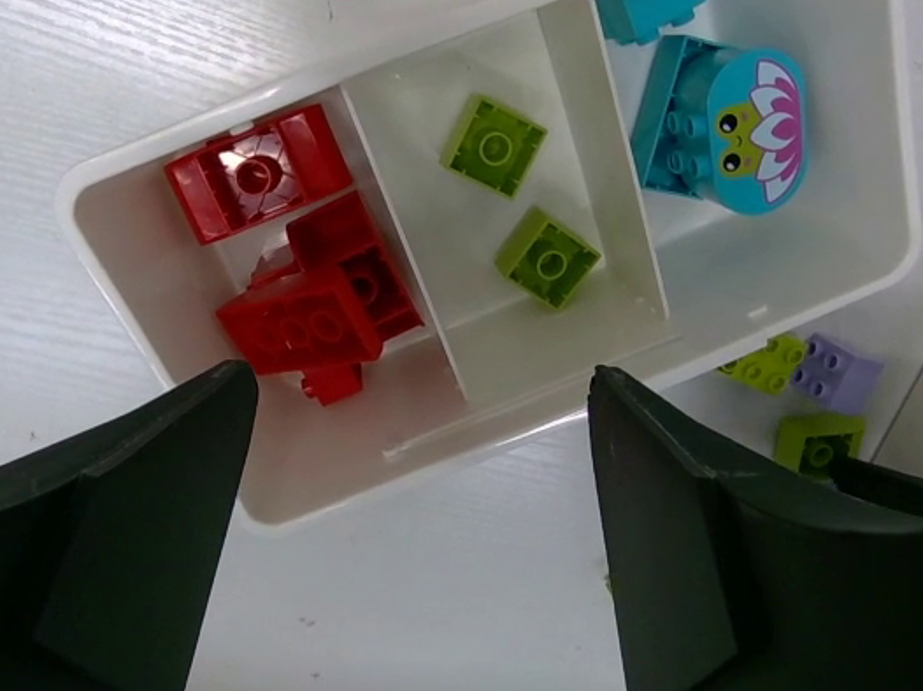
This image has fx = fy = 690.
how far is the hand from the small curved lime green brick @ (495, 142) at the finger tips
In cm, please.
15.6

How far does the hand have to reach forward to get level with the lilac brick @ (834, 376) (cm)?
11.2

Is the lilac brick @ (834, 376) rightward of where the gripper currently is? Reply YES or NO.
YES

